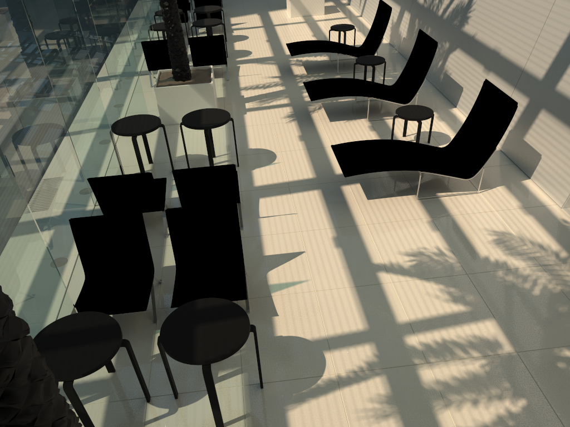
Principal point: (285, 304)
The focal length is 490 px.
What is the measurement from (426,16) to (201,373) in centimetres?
930

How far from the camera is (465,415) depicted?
3882mm

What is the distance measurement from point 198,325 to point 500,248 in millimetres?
3673

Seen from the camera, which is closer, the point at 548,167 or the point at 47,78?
the point at 47,78

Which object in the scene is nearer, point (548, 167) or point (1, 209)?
point (1, 209)

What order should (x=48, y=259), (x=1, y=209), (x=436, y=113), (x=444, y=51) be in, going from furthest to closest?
(x=444, y=51), (x=436, y=113), (x=48, y=259), (x=1, y=209)

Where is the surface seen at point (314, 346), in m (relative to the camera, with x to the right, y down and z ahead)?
(0.28, 0.40, 4.51)

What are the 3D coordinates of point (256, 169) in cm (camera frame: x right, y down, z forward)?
(-42, -200, 721)

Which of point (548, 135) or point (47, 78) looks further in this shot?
point (548, 135)

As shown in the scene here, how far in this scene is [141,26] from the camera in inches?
402

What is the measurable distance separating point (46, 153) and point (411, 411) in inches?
178

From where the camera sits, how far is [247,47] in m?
12.1

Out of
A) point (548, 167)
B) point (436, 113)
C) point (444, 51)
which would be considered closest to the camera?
point (548, 167)

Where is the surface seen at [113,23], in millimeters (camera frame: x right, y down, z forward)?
(-2706, -4434, 7673)

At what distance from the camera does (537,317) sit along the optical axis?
466 centimetres

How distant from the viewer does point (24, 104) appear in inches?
188

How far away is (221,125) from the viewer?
6608mm

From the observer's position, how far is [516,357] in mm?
4305

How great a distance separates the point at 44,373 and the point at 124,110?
27.4 ft

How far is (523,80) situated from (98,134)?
19.2 feet

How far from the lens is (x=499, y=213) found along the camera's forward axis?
6.03 metres

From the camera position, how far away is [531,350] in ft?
14.3

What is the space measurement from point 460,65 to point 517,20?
1526 mm
